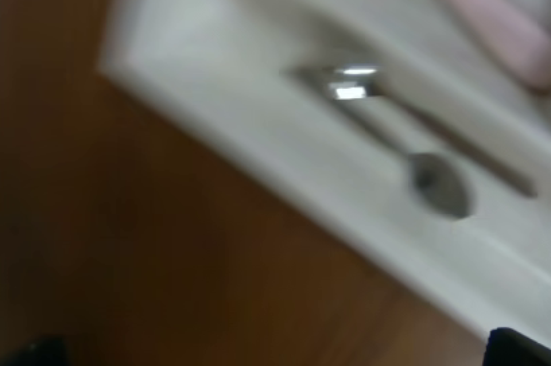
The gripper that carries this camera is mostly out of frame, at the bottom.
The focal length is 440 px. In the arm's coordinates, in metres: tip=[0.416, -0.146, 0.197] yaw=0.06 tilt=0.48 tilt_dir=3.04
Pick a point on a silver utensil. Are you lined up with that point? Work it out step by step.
Silver utensil: pixel (438, 185)
Spot straight below the gripper: (432, 146)
Offset right in the picture ≈ 0.007 m
Offset up in the picture ≈ -0.023 m
Picture right, in the arm's axes = (cos(yaw), sin(yaw)) = (cos(0.06), sin(0.06)) = (0.998, 0.060)
Picture up, in the arm's axes = (-sin(yaw), cos(yaw)) = (-0.060, 0.998)
Move = offset right * picture right + offset up * picture up = 0.007 * (0.998, 0.060) + (-0.023) * (-0.060, 0.998) = (0.008, -0.023) m
Target = tip + move = (0.416, -0.146) + (0.008, -0.023) = (0.424, -0.169) m
Length of the move = sqrt(0.008^2 + (-0.023)^2) = 0.024 m
Lined up (within 0.02 m)? 0.024 >= 0.02, so no
